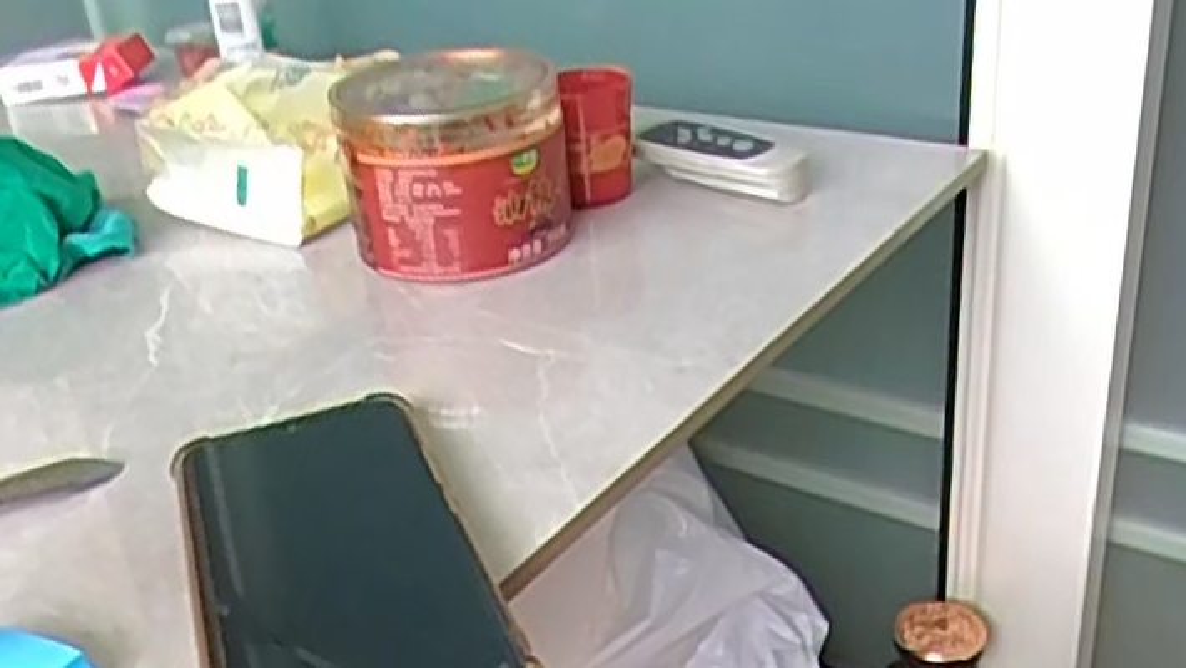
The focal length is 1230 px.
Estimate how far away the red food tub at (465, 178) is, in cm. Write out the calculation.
Opposite edges: (341, 154), (567, 154)
True size ≈ 10.3 cm
Size in pixels = 567 - 341 = 226 px
Distance from the camera = focal length * true size / size in pixels = 1230 * 10.3 / 226 = 56.1 cm
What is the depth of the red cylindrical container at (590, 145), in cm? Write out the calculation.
Opposite edges: (590, 66), (608, 204)
True size ≈ 6.7 cm
Size in pixels = sqrt((608 - 590)^2 + (204 - 66)^2) = 139 px
Distance from the camera = focal length * true size / size in pixels = 1230 * 6.7 / 139 = 59.3 cm
